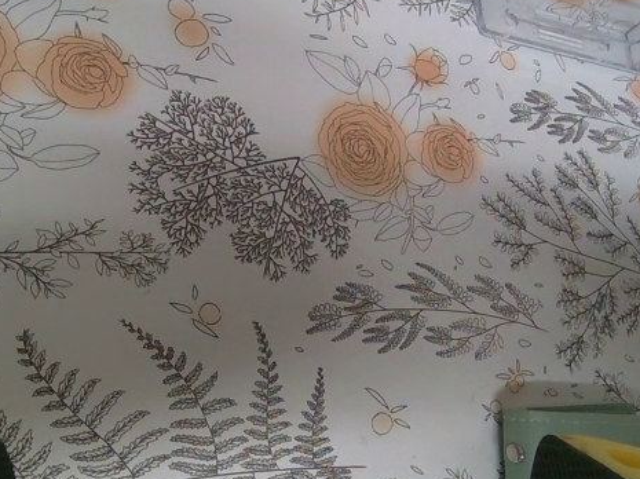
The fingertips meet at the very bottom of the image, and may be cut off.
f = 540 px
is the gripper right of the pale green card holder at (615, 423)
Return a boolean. False
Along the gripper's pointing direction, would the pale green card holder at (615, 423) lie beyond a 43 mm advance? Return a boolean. True
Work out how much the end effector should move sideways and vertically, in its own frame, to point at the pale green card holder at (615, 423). 133 mm right and 70 mm down
